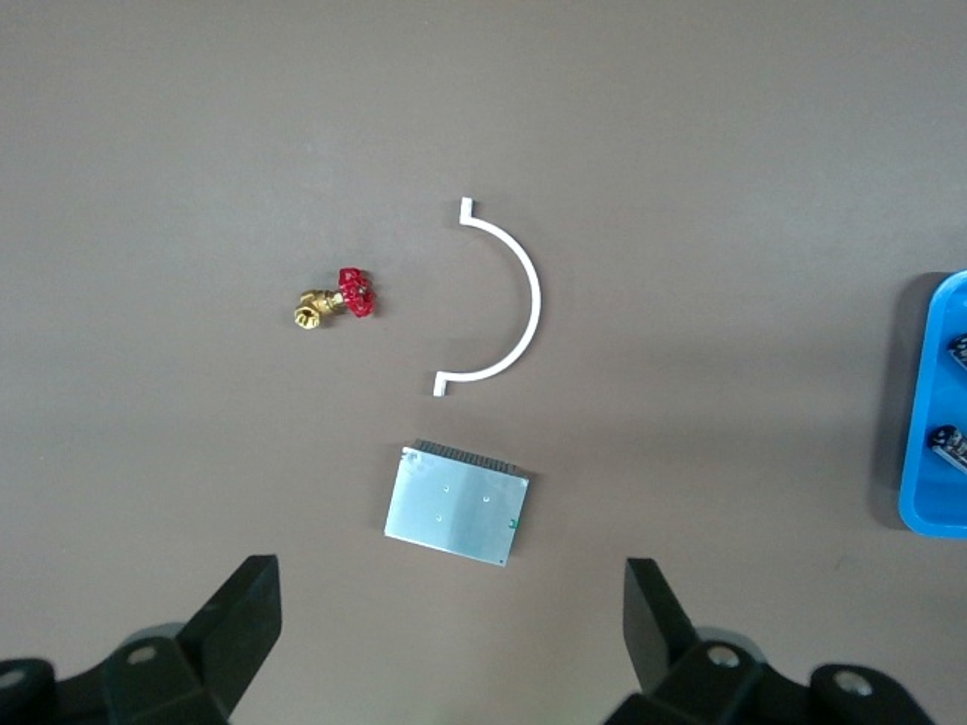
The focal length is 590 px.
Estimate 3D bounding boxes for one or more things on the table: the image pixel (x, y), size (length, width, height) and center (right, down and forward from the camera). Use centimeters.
brass valve: [354, 292], [8.0, 4.7, 4.4], [-14.9, -6.4, 58.6] cm
white curved plastic handle: [466, 215], [19.5, 9.1, 2.5], [1.0, -5.8, 58.6] cm

